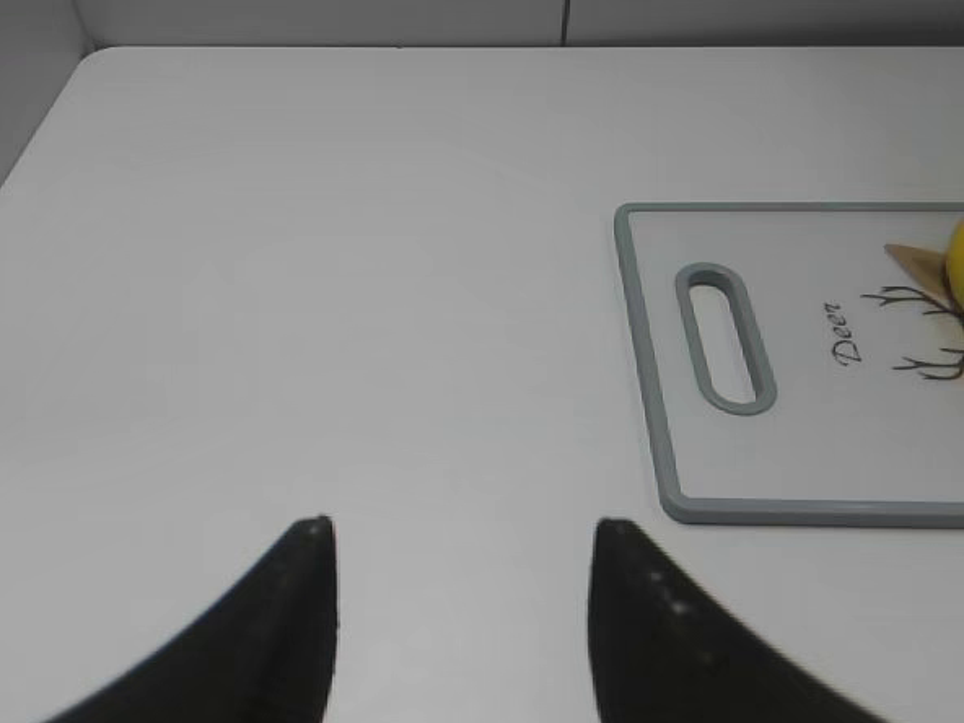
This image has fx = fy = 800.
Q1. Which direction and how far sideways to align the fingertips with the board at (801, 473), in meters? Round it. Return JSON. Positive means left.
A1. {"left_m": -0.17}

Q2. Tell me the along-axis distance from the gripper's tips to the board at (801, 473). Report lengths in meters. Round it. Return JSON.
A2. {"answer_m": 0.24}

